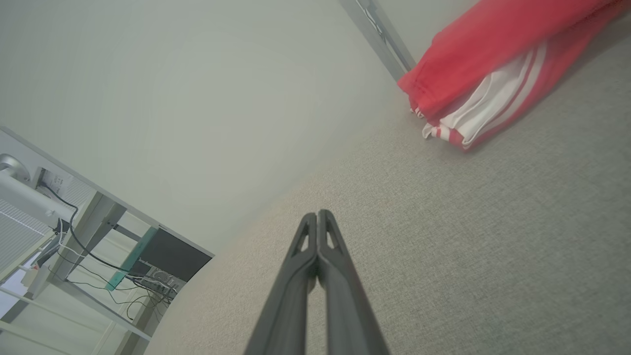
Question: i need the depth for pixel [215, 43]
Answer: 62.0 centimeters

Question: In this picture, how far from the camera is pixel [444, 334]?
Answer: 15.5 centimeters

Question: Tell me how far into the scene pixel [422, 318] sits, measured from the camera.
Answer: 16.9 centimeters

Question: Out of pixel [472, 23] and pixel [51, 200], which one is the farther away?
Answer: pixel [51, 200]

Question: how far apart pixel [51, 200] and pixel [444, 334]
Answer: 137.7 centimeters

